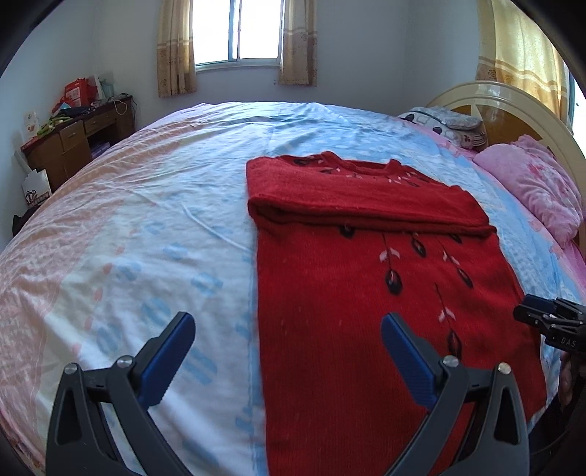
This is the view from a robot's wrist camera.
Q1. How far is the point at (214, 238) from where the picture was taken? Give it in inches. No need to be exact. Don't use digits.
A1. Nine inches

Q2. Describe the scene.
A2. A red garment with dark leaf-like designs is laid out and partly folded on a large bed with a pale blue patterned sheet. Black gripper fingers reach in from the lower left and right. Behind the bed are a curtained window, a curved headboard and a wooden cabinet with items on top.

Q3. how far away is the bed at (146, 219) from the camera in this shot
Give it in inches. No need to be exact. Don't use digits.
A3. Ten inches

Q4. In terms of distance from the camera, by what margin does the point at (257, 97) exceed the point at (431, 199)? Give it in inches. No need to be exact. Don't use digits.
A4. Fifty-eight inches

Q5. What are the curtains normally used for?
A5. They are used to cover a window for privacy and to block light.

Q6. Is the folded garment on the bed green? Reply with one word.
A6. Red

